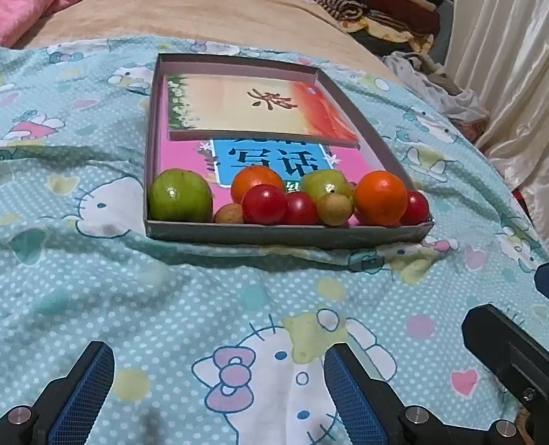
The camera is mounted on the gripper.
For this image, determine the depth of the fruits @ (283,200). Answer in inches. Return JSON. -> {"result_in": 8.2}
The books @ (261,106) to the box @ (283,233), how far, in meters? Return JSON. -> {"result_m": 0.197}
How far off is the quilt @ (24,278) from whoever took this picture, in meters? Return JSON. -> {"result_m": 0.164}
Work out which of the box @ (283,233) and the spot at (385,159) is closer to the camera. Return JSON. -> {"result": "box @ (283,233)"}
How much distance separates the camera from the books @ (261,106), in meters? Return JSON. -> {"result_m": 0.356}
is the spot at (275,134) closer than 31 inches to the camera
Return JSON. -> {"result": true}
